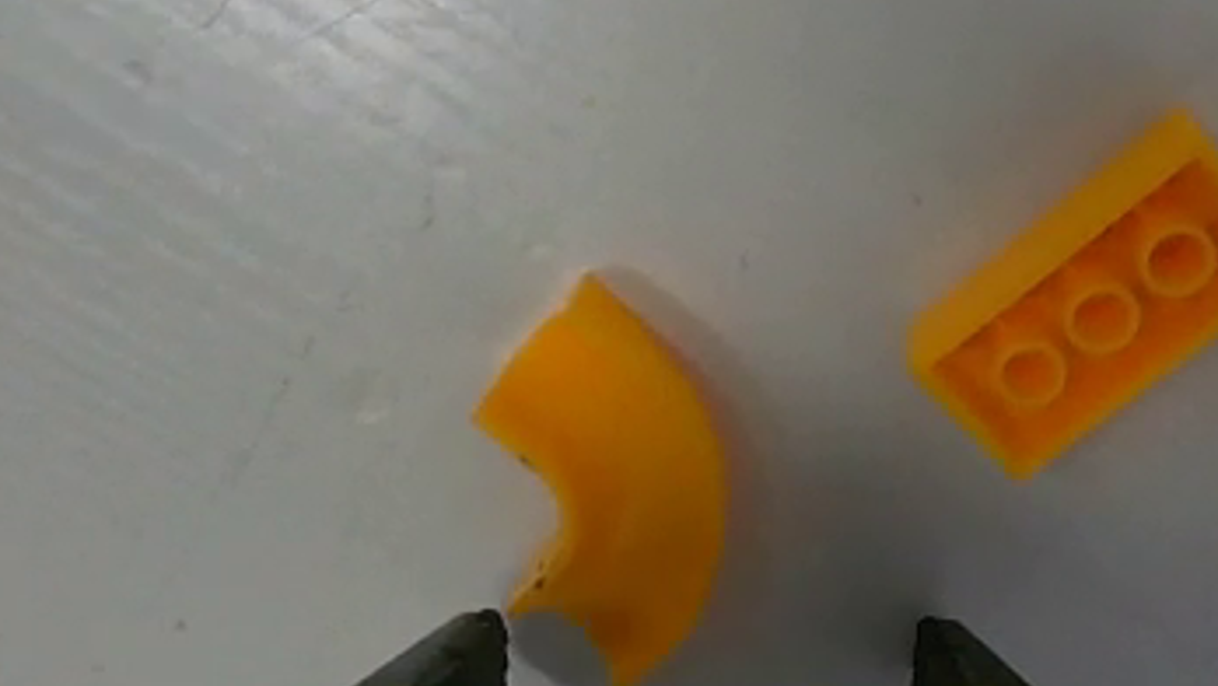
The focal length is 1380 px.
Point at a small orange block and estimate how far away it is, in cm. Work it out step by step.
Position in the image: (1163, 250)
Edges: (1036, 225), (1157, 375)
Apparent span = sqrt((1157 - 1036)^2 + (375 - 225)^2) = 193 px
True span: about 1.7 cm
Depth = focal length * true span / apparent span = 1380 * 1.7 / 193 = 12.2 cm
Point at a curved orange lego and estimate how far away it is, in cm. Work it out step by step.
Position in the image: (596, 400)
Edges: (493, 385), (706, 598)
Apparent span = sqrt((706 - 493)^2 + (598 - 385)^2) = 301 px
True span: about 3.0 cm
Depth = focal length * true span / apparent span = 1380 * 3.0 / 301 = 13.8 cm
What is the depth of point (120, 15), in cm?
12.4
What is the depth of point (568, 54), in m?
0.12
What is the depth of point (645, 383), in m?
0.13
